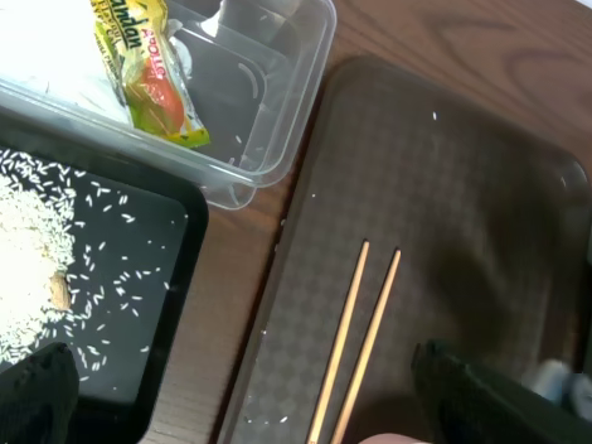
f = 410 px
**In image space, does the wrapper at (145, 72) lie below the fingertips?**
No

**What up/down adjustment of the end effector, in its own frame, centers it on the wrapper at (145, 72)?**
Up 0.038 m

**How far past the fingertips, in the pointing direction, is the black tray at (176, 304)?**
0.177 m

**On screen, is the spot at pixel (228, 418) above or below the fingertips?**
Below

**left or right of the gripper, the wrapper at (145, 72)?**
Left

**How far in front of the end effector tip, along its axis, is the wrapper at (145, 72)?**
0.229 m

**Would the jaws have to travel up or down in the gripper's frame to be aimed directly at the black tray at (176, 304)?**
Down

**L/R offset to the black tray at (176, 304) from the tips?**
Left 0.049 m

